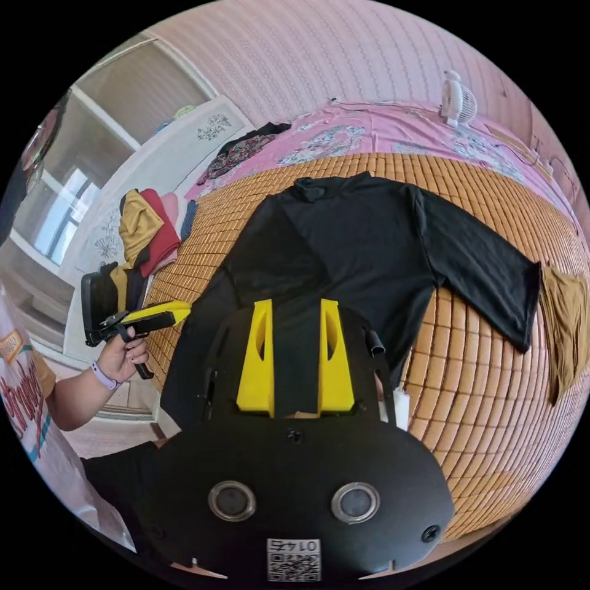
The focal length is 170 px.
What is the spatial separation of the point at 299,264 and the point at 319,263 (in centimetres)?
3.8

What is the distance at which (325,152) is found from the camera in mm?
473

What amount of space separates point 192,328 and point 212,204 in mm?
587

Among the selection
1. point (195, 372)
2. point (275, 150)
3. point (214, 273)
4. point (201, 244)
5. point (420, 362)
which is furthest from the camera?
point (275, 150)

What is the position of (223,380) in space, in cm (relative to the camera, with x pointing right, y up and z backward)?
(-3.1, -3.4, -6.5)

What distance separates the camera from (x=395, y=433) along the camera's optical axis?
1.63 inches

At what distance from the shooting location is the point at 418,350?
7.22 inches

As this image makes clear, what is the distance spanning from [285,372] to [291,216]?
32.8 cm

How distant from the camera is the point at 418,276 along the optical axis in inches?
8.22

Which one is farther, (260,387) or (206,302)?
(206,302)

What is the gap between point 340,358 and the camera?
7.5 cm

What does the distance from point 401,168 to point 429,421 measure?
520 mm

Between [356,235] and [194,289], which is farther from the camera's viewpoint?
[194,289]

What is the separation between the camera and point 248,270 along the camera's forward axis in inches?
14.07

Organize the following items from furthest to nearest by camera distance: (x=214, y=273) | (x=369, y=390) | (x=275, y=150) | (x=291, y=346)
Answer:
1. (x=275, y=150)
2. (x=214, y=273)
3. (x=291, y=346)
4. (x=369, y=390)

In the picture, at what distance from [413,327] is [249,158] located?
107.5 centimetres

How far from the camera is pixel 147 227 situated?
1.601 ft

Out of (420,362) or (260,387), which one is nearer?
(260,387)

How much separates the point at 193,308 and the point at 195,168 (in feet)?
4.16

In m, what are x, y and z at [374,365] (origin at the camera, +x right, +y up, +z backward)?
(0.037, -0.030, -0.071)

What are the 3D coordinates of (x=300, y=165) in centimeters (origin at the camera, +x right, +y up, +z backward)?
(2.0, 46.7, -48.8)

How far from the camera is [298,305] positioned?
0.28m

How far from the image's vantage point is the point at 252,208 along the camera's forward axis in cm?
47.5
